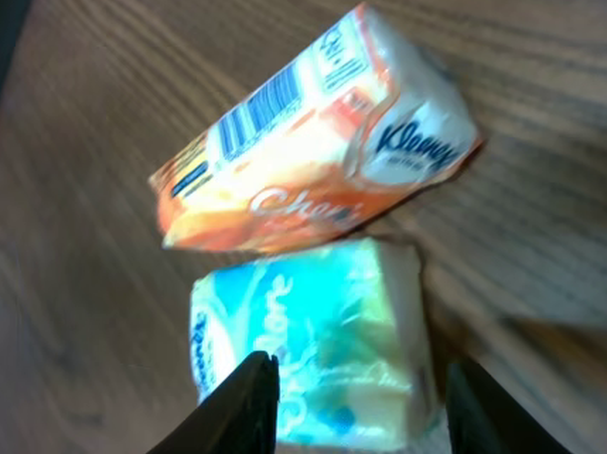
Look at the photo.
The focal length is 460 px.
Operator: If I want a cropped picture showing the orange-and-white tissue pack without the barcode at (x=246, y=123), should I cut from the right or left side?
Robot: Left.
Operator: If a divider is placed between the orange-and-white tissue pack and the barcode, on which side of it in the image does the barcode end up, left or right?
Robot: Left.
